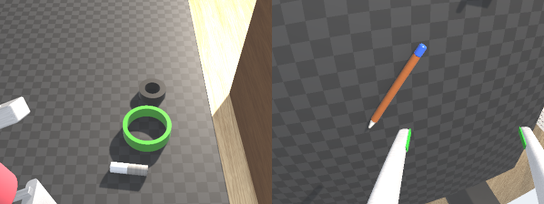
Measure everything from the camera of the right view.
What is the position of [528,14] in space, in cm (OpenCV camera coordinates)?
(14.3, -10.2, 23.9)

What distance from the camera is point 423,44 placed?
0.225m

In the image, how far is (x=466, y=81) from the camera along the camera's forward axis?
282 millimetres

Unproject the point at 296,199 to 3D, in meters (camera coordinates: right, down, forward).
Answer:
(-0.193, 0.174, 0.358)

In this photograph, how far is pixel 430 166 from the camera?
0.393 m

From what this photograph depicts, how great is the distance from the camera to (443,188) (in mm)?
476

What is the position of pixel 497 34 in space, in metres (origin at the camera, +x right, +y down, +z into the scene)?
(0.102, -0.075, 0.247)

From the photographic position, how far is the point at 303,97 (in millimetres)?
230

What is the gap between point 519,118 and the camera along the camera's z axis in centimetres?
39.0

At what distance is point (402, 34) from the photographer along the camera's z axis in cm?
21.5

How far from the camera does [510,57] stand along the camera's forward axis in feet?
0.910

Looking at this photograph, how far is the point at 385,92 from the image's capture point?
0.256 metres
